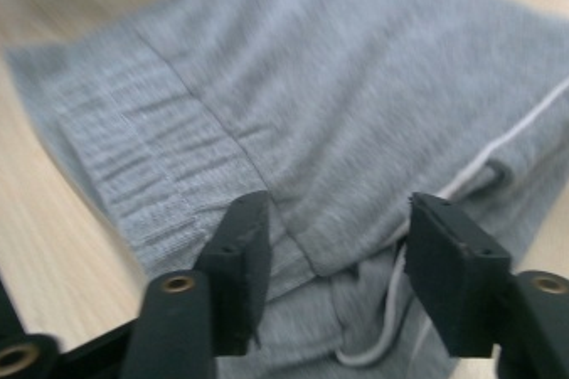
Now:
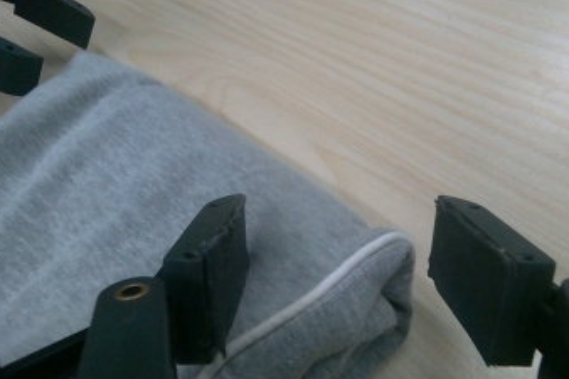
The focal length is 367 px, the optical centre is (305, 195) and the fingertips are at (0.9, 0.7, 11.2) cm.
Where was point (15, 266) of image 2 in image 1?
[346, 20]
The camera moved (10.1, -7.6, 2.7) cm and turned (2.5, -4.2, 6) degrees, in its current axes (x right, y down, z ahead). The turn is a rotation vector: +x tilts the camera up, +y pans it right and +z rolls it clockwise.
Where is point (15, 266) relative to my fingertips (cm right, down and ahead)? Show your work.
Same point in image 1: (346, 20)
Lens distortion: small
Without the rotation = (346, 20) rotated by (-2.5, 4.2, -6) degrees = (355, 33)
Shift in x = 355 - 15 = 340 px
Pixels from centre = 355 - 305 = 50 px
Depth = (focal length * move right - pixels from centre * move ahead) / shift = (367 * 10.1 - 50 * 2.7) / 340 = (3706.7 - 135) / 340 = 3571.7 / 340 = 10.5 cm
Right of the camera = (x - centre x) * depth / focal length = (15 - 305) * 10.5 / 367 = -8.3 cm
Down from the camera = (y - centre y) * depth / focal length = (266 - 195) * 10.5 / 367 = 2.0 cm
Offset = (right, down, depth) - fingertips = (-8.3, 2.0, 10.5) - (0.9, 0.7, 11.2) = (-9.2, 1.3, -0.7) cm
Between the fingers? no
